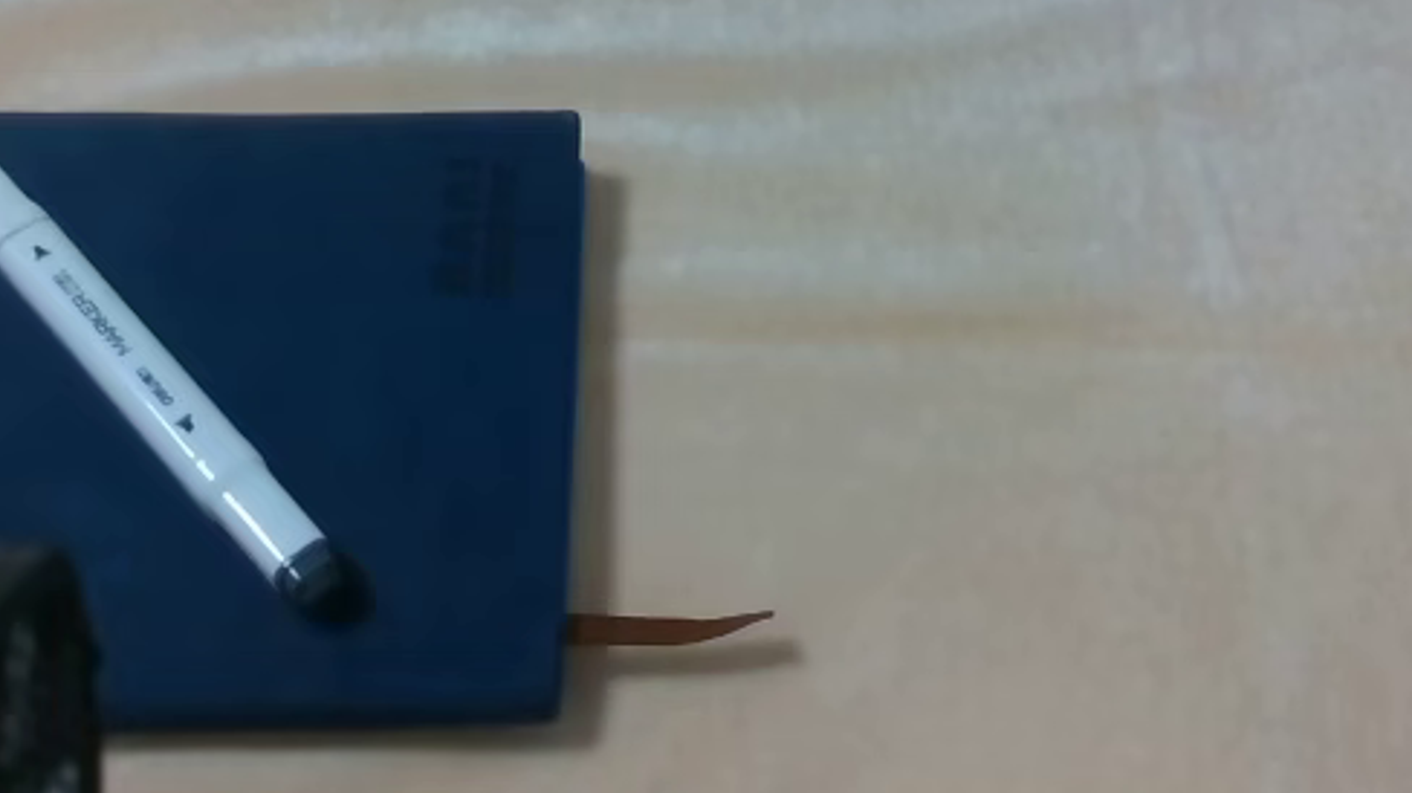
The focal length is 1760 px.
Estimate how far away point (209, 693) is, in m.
0.358
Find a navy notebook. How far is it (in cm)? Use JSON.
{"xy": [363, 276], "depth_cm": 41.6}
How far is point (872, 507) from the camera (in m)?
0.400
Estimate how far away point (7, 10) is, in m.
0.492
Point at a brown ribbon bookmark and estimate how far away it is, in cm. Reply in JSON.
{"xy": [594, 632], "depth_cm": 37.2}
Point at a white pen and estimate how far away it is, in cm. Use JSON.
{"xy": [99, 328], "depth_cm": 39.0}
